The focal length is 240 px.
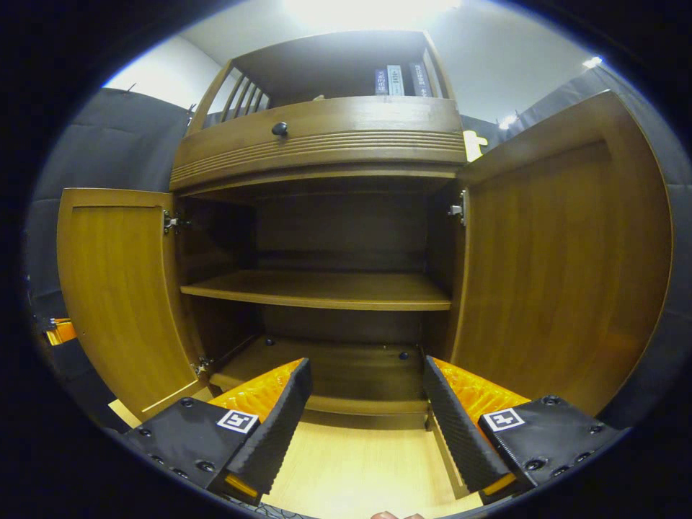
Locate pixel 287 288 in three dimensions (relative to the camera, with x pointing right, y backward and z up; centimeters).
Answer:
(-11.7, -44.4, -6.5)

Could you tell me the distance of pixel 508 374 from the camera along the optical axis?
0.152 meters

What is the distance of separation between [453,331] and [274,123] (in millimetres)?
479

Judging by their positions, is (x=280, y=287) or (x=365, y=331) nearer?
(x=280, y=287)

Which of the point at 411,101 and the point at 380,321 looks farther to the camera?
the point at 380,321

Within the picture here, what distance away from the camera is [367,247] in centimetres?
68.2

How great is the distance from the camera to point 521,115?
0.758 meters

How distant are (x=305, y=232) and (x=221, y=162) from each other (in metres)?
0.398

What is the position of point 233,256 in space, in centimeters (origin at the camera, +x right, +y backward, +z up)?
(-33.6, -63.6, 1.2)

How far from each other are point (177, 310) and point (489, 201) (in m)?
0.594

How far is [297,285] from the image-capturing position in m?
0.477

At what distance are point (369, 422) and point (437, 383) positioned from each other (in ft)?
1.698

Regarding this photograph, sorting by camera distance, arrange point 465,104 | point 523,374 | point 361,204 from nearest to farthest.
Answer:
point 523,374 → point 361,204 → point 465,104

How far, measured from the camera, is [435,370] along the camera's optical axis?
4.55 inches

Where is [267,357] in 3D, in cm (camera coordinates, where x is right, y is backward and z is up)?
(-24.9, -63.2, -33.9)

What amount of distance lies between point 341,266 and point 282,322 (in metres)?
0.330

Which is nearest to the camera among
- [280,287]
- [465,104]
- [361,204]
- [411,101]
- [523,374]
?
[523,374]

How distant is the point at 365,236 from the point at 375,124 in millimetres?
417

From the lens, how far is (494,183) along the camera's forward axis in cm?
19.5

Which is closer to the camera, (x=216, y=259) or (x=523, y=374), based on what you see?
(x=523, y=374)

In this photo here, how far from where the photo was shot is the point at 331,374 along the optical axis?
0.556 meters

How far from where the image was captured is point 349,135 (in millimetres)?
300

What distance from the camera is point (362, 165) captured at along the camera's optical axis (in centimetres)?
30.9
